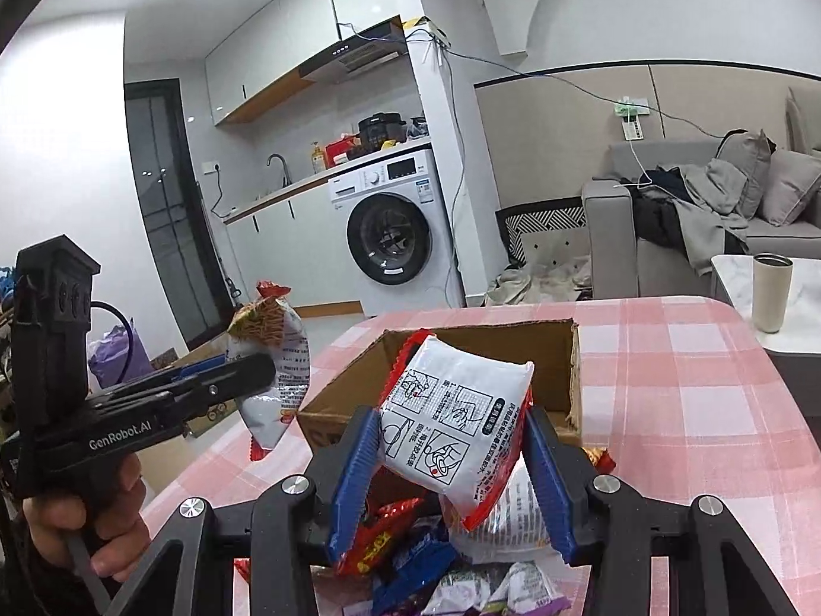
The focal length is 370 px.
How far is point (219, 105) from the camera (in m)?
2.409
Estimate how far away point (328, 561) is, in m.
0.064
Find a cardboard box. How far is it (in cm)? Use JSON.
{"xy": [549, 345], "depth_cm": 35.9}
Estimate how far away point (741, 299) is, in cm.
68.7
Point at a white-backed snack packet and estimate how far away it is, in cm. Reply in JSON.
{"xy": [450, 412], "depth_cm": 12.1}
